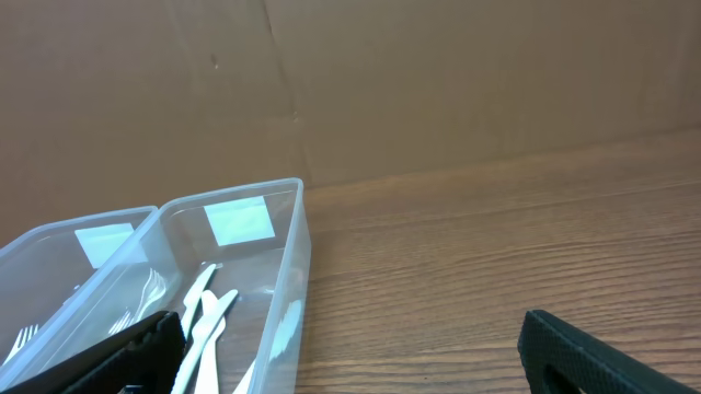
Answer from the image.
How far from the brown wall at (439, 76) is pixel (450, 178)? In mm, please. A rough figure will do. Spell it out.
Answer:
one hundred sixty-five millimetres
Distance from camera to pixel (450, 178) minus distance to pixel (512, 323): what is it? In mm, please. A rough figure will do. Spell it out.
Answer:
two hundred sixty-eight millimetres
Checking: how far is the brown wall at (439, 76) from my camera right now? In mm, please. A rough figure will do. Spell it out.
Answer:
five hundred fifty-nine millimetres
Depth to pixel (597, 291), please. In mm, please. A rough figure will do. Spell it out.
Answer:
three hundred thirty-one millimetres
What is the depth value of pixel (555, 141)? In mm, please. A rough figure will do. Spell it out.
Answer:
six hundred three millimetres
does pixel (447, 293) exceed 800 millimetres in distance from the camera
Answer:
no
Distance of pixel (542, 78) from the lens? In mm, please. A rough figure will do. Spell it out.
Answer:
five hundred fifty-five millimetres
